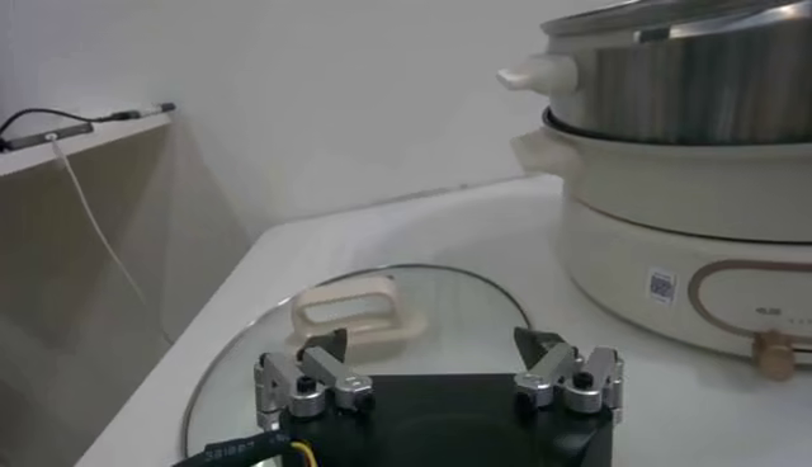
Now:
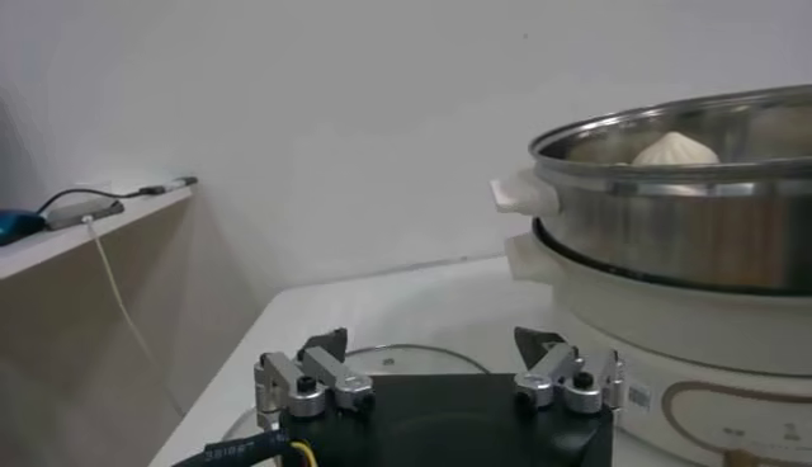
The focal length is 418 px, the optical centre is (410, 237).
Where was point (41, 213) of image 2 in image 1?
[2, 134]
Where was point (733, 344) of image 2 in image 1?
[777, 211]
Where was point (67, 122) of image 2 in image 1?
[23, 41]
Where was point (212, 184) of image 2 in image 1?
[191, 113]
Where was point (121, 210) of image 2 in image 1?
[89, 130]
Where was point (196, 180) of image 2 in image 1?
[173, 107]
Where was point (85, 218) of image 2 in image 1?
[49, 136]
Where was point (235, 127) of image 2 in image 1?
[213, 45]
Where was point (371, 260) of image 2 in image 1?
[365, 190]
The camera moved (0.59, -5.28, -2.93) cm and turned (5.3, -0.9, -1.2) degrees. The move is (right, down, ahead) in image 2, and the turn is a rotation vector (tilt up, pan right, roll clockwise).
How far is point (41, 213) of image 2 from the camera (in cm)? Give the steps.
In image 1: (2, 134)
Lens distortion: small
Corrected for the turn = (2, 134) rotated by (-5.3, 0.9, 1.2) degrees = (24, 167)
Disparity in y = 167 − 213 = -46 px
Pixels from centre = 167 − 237 = -70 px
Depth = (focal length × move down − pixels from centre × move ahead) ÷ disparity = (418 × (-5.28) − (-70) × (-2.93)) ÷ (-46) = (-2207.04 − 205.1) ÷ (-46) = -2412.14 ÷ (-46) = 52.4 cm
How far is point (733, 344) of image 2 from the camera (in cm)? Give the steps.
In image 1: (777, 211)
Lens distortion: small
Corrected for the turn = (777, 211) rotated by (-5.3, 0.9, 1.2) degrees = (789, 257)
Disparity in y = 257 − 344 = -87 px
Pixels from centre = 257 − 237 = 20 px
Depth = (focal length × move down − pixels from centre × move ahead) ÷ disparity = (418 × (-5.28) − 20 × (-2.93)) ÷ (-87) = (-2207.04 − (-58.6)) ÷ (-87) = -2148.44 ÷ (-87) = 24.7 cm
